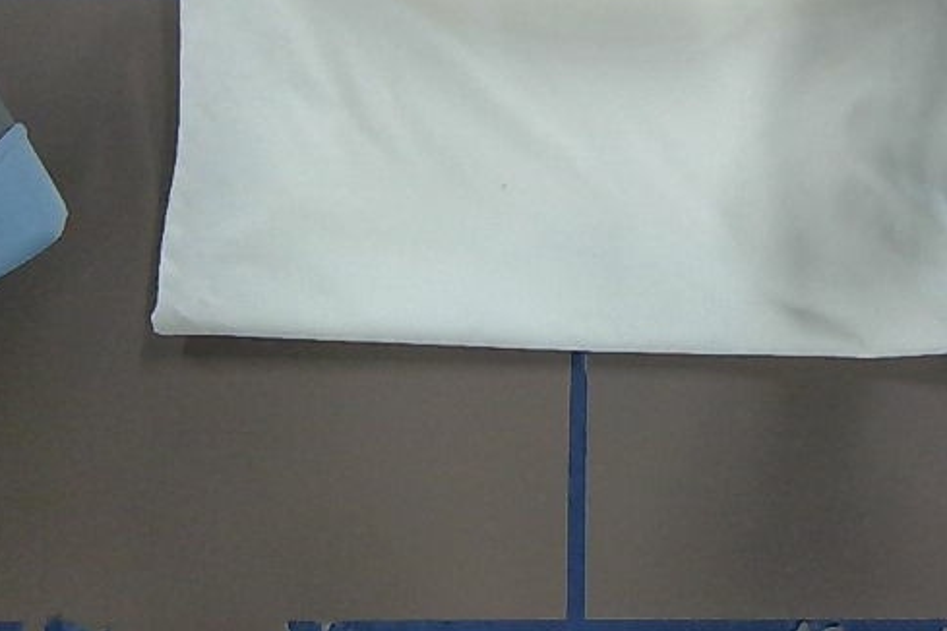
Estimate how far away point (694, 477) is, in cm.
78.8
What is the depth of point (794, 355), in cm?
81.1
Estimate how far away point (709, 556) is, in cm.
77.0
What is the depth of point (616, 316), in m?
0.80
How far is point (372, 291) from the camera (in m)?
0.80
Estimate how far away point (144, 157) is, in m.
0.85
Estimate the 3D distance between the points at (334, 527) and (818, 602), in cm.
27.8
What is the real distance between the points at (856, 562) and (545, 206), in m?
0.28
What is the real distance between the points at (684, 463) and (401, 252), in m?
0.21
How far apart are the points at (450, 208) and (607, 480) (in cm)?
18.8
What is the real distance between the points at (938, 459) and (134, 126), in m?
0.54
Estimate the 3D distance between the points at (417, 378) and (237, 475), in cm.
11.7
